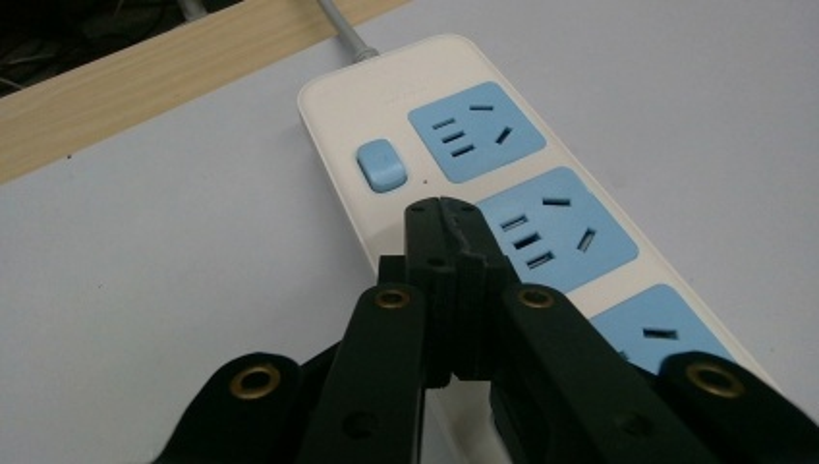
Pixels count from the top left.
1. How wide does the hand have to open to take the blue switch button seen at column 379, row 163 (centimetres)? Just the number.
1.2
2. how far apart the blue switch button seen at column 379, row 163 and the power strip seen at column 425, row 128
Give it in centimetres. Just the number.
2.1
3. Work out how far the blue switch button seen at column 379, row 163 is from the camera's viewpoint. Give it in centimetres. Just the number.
12.9
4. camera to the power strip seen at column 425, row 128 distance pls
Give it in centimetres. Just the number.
13.7
